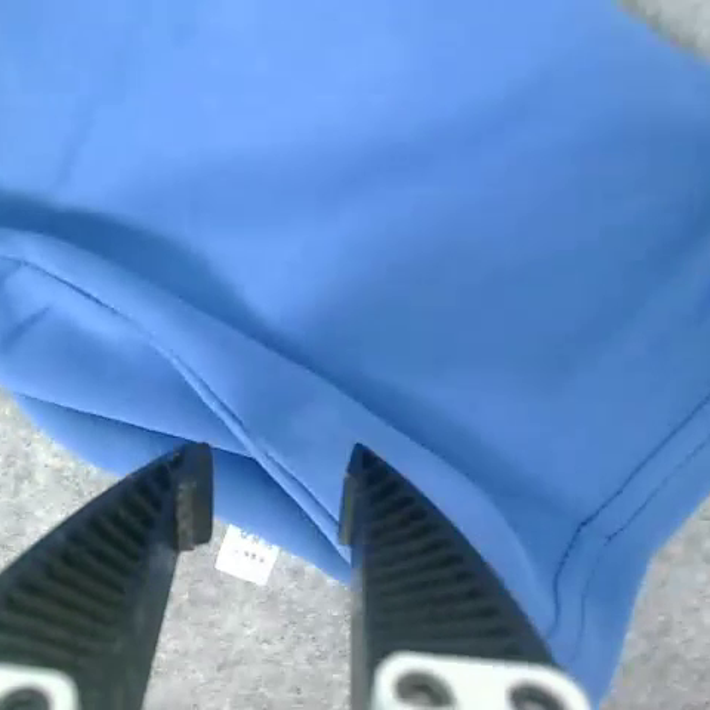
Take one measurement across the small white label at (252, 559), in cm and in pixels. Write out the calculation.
Actual size ≈ 1.6 cm
Edge pixels: (221, 546), (271, 567)
Apparent size = √((271 − 221)² + (567 − 546)²) = 54 px
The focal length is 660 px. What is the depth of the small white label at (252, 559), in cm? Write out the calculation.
Depth = focal length × actual size / apparent size = 660 × 1.6 / 54 = 19.6 cm
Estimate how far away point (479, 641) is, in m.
0.081
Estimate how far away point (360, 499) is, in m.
0.114
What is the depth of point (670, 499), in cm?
17.2
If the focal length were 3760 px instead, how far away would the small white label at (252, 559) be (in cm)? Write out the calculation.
Depth = focal length × actual size / apparent size = 3760 × 1.6 / 54 = 111.4 cm
